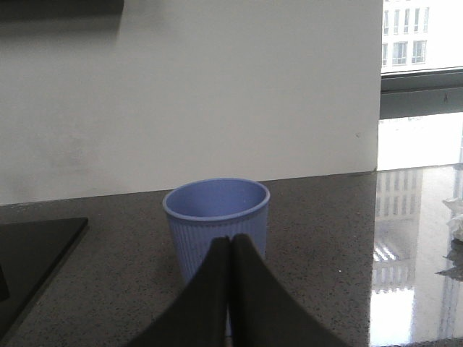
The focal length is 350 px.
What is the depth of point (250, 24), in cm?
54.2
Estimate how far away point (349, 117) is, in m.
0.574
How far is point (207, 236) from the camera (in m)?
0.237
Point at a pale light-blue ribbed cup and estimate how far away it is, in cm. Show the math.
Location: (216, 223)
Edge pixels: (172, 237), (267, 211)
Size in the image = √((267 - 172)² + (237 - 211)²) = 98 px
Real size ≈ 7.0 cm
Distance from the camera = focal length · real size / size in the image = 350 · 7.0 / 98 = 25.0 cm
